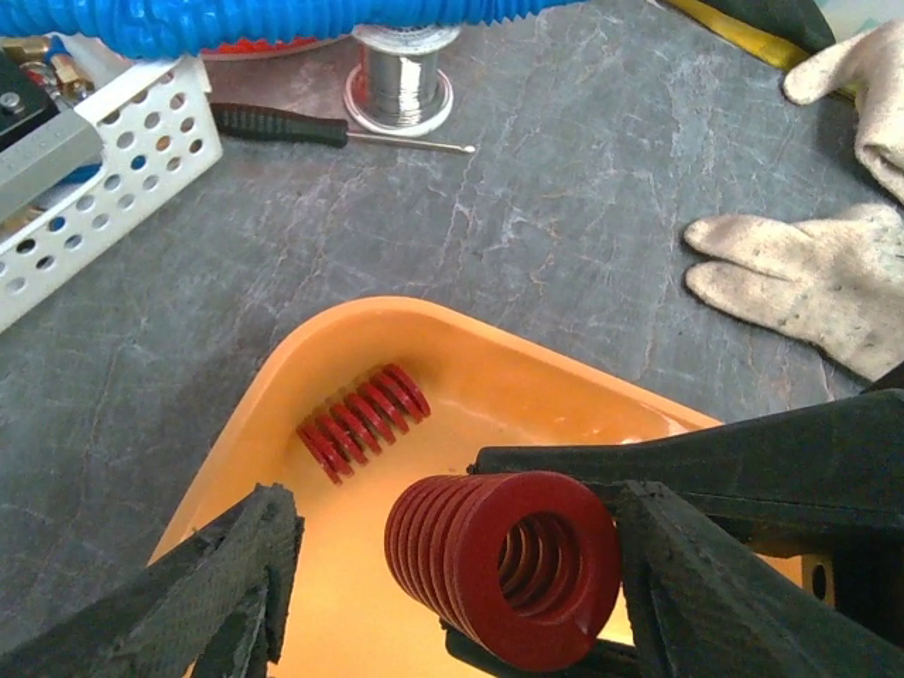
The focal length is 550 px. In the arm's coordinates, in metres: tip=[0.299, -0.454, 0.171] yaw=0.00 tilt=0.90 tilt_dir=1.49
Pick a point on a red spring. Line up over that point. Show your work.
Red spring: pixel (341, 434)
Where the gripper would land: (464, 538)
Gap right in the picture ≈ -0.039 m
Gap up in the picture ≈ 0.054 m
Picture right, in the arm's axes = (cos(yaw), sin(yaw)) = (cos(0.00), sin(0.00)) = (1.000, 0.000)
Picture up, in the arm's axes = (-sin(yaw), cos(yaw)) = (0.000, 1.000)
Move = gap right × picture right + gap up × picture up = -0.039 × (1.000, 0.000) + 0.054 × (0.000, 1.000) = (-0.039, 0.054) m
Target = tip + move = (0.299, -0.454) + (-0.039, 0.054) = (0.260, -0.400) m
Length of the move = √((-0.039)² + 0.054²) = 0.067 m
Lined up to begin with (within 0.02 m)? 0.067 ≥ 0.02, so no
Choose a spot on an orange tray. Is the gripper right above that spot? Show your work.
Orange tray: pixel (497, 389)
Where the gripper would land: (464, 538)
Gap right in the picture ≈ 0.026 m
Gap up in the picture ≈ 0.077 m
Picture right, in the arm's axes = (cos(yaw), sin(yaw)) = (cos(0.00), sin(0.00)) = (1.000, 0.000)
Picture up, in the arm's axes = (-sin(yaw), cos(yaw)) = (0.000, 1.000)
Move = gap right × picture right + gap up × picture up = 0.026 × (1.000, 0.000) + 0.077 × (0.000, 1.000) = (0.026, 0.077) m
Target = tip + move = (0.299, -0.454) + (0.026, 0.077) = (0.325, -0.377) m
Length of the move = √(0.026² + 0.077²) = 0.081 m
Lined up (within 0.02 m)? 0.081 ≥ 0.02, so no
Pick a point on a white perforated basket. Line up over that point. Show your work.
White perforated basket: pixel (149, 113)
Where the gripper would land: (464, 538)
Gap right in the picture ≈ -0.133 m
Gap up in the picture ≈ 0.188 m
Picture right, in the arm's axes = (cos(yaw), sin(yaw)) = (cos(0.00), sin(0.00)) = (1.000, 0.000)
Picture up, in the arm's axes = (-sin(yaw), cos(yaw)) = (0.000, 1.000)
Move = gap right × picture right + gap up × picture up = -0.133 × (1.000, 0.000) + 0.188 × (0.000, 1.000) = (-0.133, 0.188) m
Target = tip + move = (0.299, -0.454) + (-0.133, 0.188) = (0.166, -0.266) m
Length of the move = √((-0.133)² + 0.188²) = 0.230 m
Lined up to begin with (within 0.02 m)? 0.230 ≥ 0.02, so no
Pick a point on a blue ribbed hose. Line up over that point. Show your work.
Blue ribbed hose: pixel (143, 28)
Where the gripper would land: (464, 538)
Gap right in the picture ≈ -0.116 m
Gap up in the picture ≈ 0.185 m
Picture right, in the arm's axes = (cos(yaw), sin(yaw)) = (cos(0.00), sin(0.00)) = (1.000, 0.000)
Picture up, in the arm's axes = (-sin(yaw), cos(yaw)) = (0.000, 1.000)
Move = gap right × picture right + gap up × picture up = -0.116 × (1.000, 0.000) + 0.185 × (0.000, 1.000) = (-0.116, 0.185) m
Target = tip + move = (0.299, -0.454) + (-0.116, 0.185) = (0.183, -0.269) m
Length of the move = √((-0.116)² + 0.185²) = 0.218 m
Lined up to begin with (within 0.02 m)? 0.218 ≥ 0.02, so no
